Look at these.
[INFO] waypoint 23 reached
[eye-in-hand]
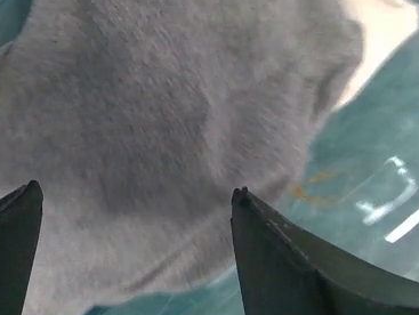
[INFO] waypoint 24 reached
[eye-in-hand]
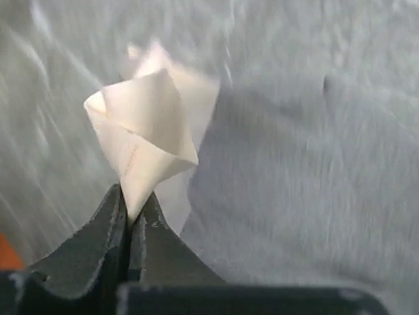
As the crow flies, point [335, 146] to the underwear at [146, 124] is 7.8 inches.
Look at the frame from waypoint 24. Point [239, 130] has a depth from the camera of 12.5 inches.
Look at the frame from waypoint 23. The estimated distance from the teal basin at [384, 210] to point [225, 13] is 6.3 inches.
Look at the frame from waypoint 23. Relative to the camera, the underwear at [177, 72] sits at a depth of 6.0 inches.
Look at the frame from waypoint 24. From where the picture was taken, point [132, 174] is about 5.3 inches away.
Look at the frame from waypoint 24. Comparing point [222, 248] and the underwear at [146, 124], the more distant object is point [222, 248].
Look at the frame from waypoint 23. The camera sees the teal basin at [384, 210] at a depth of 10.1 inches.
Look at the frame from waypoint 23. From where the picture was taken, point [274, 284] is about 4.0 inches away.
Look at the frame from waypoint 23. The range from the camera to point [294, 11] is 6.1 inches.
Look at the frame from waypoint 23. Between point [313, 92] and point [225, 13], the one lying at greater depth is point [313, 92].
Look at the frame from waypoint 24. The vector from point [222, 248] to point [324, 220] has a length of 2.6 inches.
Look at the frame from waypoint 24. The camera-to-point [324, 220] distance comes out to 11.4 inches.
